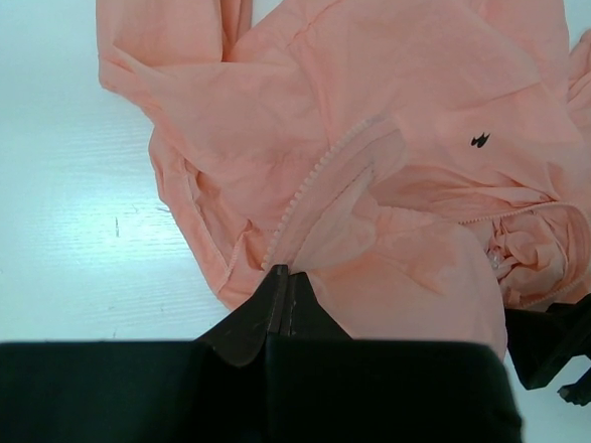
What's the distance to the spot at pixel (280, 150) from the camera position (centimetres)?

It's 32.5 cm away.

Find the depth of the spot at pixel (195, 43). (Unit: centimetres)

Around 32.4 cm.

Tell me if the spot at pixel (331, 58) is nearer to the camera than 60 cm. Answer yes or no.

Yes

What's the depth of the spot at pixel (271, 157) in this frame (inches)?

Its depth is about 12.8 in.

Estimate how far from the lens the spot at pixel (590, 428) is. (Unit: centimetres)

42.6 cm, roughly.

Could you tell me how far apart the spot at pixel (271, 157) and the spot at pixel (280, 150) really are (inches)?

Roughly 0.4 in in a straight line.

